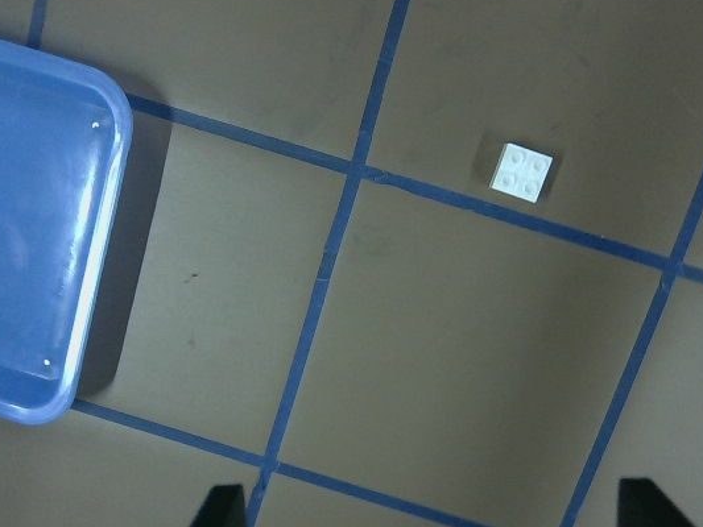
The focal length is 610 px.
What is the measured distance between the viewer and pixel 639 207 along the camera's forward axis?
1.393ft

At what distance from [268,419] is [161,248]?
154 millimetres

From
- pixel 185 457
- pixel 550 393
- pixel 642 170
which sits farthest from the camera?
pixel 185 457

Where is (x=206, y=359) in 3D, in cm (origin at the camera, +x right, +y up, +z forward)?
(-11.1, -7.3, 47.5)

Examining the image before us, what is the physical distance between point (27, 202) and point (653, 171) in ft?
1.49

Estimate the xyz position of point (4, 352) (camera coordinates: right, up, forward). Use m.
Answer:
(-0.269, -0.069, 0.489)

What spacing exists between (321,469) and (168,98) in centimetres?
30.2

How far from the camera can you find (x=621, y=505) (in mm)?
138

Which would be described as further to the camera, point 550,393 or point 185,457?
point 185,457

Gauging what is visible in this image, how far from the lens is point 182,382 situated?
1.577ft

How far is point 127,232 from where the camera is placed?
1.524ft

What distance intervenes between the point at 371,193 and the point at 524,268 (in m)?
0.12

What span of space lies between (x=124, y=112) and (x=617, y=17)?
335 millimetres

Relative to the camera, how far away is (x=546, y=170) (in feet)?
1.34

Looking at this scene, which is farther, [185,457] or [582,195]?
[185,457]

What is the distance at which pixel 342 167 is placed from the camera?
44.1 centimetres

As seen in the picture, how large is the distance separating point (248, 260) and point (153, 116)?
0.400ft

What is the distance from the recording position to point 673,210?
42.2 cm

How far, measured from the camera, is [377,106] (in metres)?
0.43

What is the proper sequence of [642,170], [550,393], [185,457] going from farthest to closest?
[185,457]
[550,393]
[642,170]

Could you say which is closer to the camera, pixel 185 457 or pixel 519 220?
pixel 519 220

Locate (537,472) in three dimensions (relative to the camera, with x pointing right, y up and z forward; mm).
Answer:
(143, -162, 464)

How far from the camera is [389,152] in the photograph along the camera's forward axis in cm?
43.6
